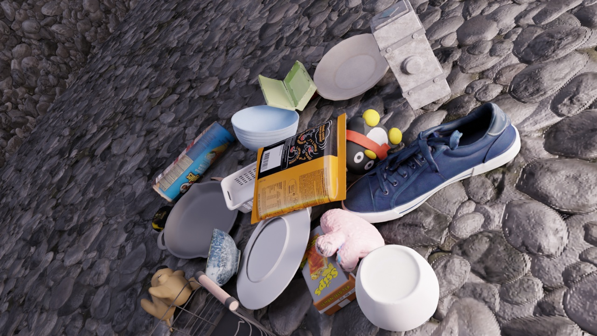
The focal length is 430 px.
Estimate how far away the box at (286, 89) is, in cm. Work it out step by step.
Endpoints: (264, 98), (312, 80)
Physical span ≈ 12.4 cm
Apparent span = √((312 − 264)² + (98 − 80)²) = 51 px
Distance from the camera = focal length × physical span ÷ apparent span = 430 × 12.4 ÷ 51 = 104.5 cm
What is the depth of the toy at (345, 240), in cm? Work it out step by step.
Endpoints: (328, 210), (383, 246)
Physical span ≈ 10.2 cm
Apparent span = √((383 − 328)² + (246 − 210)²) = 66 px
Distance from the camera = focal length × physical span ÷ apparent span = 430 × 10.2 ÷ 66 = 66.5 cm
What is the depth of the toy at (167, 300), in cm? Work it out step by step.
Endpoints: (182, 270), (154, 316)
Physical span ≈ 10.6 cm
Apparent span = √((182 − 154)² + (316 − 270)²) = 54 px
Distance from the camera = focal length × physical span ÷ apparent span = 430 × 10.6 ÷ 54 = 84.4 cm
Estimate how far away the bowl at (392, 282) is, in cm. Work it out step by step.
Endpoints: (396, 244), (396, 331)
Physical span ≈ 11.8 cm
Apparent span = 331 − 244 = 87 px
Distance from the camera = focal length × physical span ÷ apparent span = 430 × 11.8 ÷ 87 = 58.3 cm
